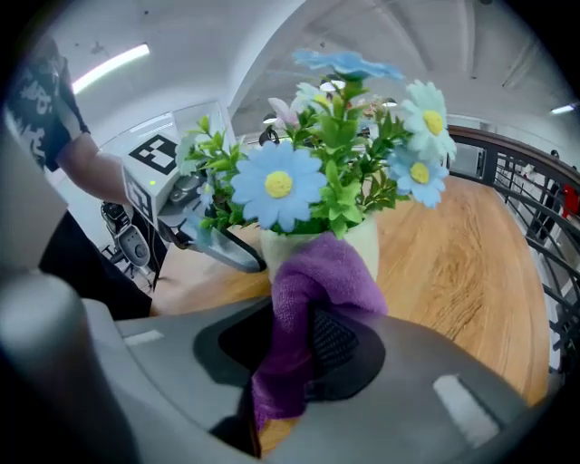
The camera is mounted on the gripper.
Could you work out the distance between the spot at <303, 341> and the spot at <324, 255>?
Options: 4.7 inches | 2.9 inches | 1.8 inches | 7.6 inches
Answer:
2.9 inches
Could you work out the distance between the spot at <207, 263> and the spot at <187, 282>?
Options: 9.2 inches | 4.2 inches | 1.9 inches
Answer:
1.9 inches
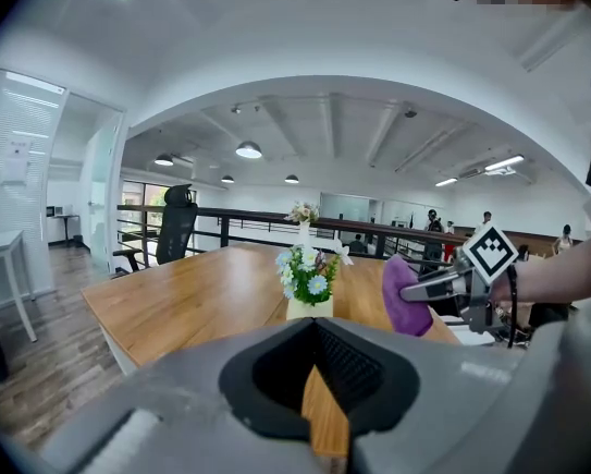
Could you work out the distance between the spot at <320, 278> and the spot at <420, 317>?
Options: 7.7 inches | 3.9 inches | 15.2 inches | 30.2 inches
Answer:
7.7 inches
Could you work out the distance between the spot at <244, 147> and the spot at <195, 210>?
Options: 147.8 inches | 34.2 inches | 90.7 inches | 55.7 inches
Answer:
90.7 inches
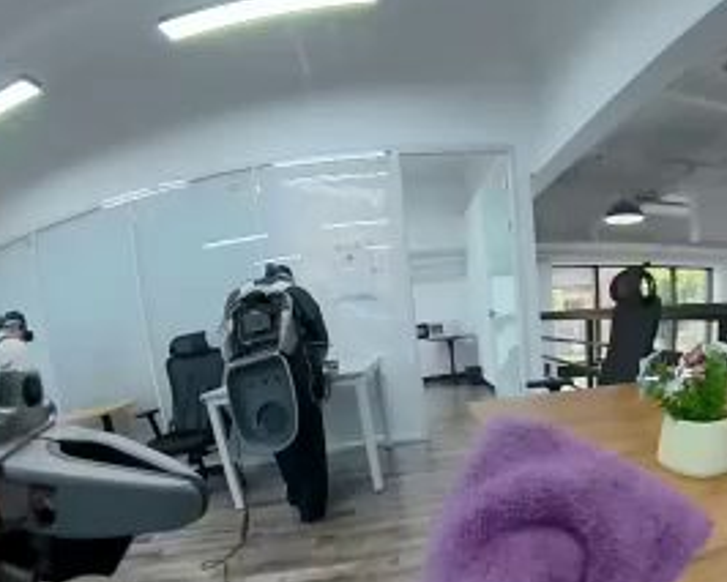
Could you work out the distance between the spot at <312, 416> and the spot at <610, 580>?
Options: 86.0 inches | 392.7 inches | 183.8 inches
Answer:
86.0 inches
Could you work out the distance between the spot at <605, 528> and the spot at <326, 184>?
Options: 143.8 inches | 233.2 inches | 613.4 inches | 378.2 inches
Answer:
143.8 inches
